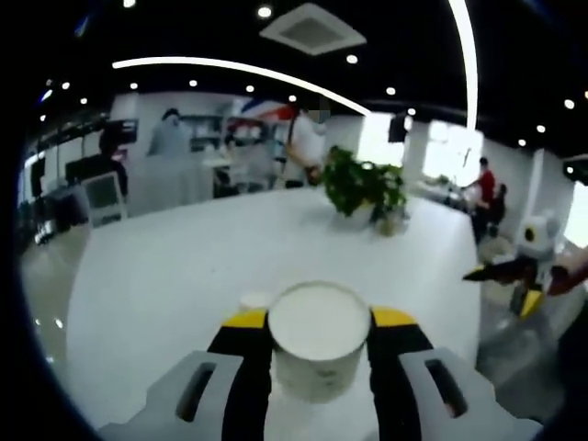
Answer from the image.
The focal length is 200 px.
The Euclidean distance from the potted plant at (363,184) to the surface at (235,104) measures 504.2 cm.
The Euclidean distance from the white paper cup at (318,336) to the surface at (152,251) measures 61.3 cm.
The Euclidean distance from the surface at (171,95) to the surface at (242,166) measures 322.4 cm.
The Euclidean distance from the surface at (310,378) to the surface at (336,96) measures 534.6 cm.
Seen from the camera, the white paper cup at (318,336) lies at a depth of 8.3 cm.
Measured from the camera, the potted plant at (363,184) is 66.7 cm away.
